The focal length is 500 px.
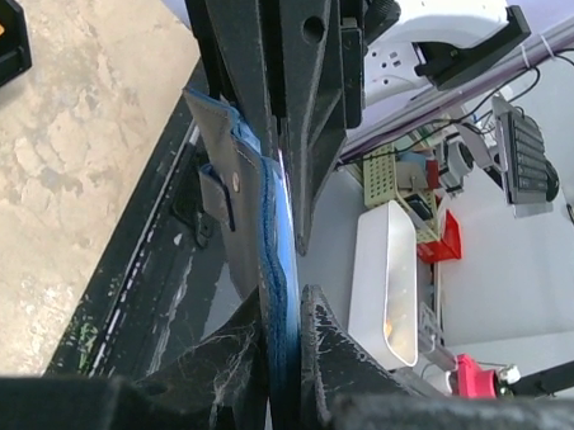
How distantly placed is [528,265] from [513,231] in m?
0.299

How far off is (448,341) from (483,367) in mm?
2036

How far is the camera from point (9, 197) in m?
0.495

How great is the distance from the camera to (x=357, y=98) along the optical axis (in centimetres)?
22.6

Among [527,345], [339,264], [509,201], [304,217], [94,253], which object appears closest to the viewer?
[304,217]

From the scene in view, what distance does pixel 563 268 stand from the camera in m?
2.755

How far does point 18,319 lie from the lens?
46.1 cm

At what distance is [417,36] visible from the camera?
0.410 metres

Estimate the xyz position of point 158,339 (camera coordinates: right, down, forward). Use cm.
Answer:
(-14.2, 13.8, 55.8)

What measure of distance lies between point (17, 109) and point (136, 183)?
0.497 feet

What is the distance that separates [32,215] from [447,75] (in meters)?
0.452

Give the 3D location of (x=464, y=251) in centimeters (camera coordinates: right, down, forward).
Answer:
(122.0, 25.3, 333.0)

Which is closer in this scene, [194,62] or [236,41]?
[236,41]

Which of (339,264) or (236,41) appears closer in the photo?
(236,41)

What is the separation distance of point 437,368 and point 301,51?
1.027 metres

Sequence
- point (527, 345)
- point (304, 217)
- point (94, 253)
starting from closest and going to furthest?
point (304, 217) < point (94, 253) < point (527, 345)

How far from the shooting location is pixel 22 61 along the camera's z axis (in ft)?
1.686

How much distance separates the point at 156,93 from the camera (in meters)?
0.712

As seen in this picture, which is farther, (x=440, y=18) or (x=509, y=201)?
(x=509, y=201)

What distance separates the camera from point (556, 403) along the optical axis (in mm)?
32

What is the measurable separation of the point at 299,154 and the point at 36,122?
46.8 centimetres

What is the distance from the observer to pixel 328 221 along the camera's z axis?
36.61 inches

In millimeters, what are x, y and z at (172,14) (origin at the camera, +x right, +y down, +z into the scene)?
(-185, -325, 808)
